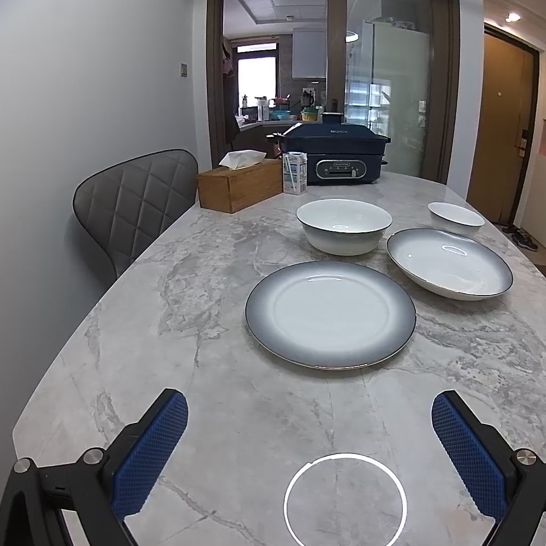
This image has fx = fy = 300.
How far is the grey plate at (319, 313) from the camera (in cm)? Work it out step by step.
Physical span ~ 20.1 cm
Edge pixels: (245, 315), (415, 315)
Span in pixels = 415 - 245 = 170 px
Depth = focal length * physical span / span in pixels = 300 * 20.1 / 170 = 35.5 cm
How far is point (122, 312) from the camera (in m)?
0.362
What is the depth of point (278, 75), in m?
3.337
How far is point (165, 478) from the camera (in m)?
0.196
